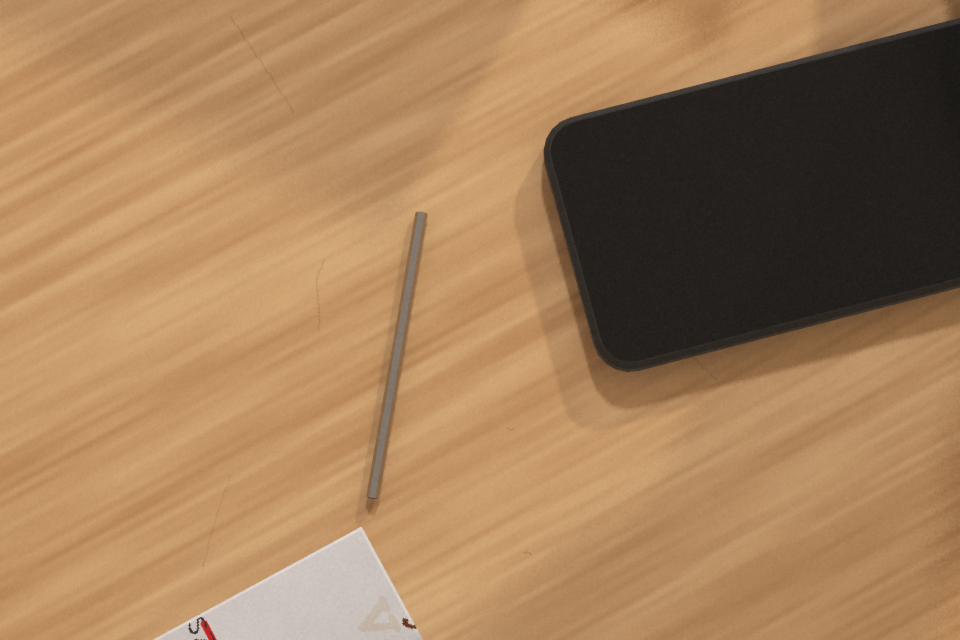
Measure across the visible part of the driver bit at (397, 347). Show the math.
Physical size ~ 8.3 cm
Endpoints: (372, 498), (421, 212)
Size in pixels = sqrt((421 - 372)**2 + (498 - 212)**2) = 290 px
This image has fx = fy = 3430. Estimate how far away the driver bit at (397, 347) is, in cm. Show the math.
Distance from the camera = focal length * physical size / size in pixels = 3430 * 8.3 / 290 = 98.2 cm
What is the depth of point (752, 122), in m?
0.980
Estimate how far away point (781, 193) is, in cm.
97.7
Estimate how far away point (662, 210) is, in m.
0.976
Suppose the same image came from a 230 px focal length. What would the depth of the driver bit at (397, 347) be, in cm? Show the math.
Distance from the camera = focal length * physical size / size in pixels = 230 * 8.3 / 290 = 6.6 cm
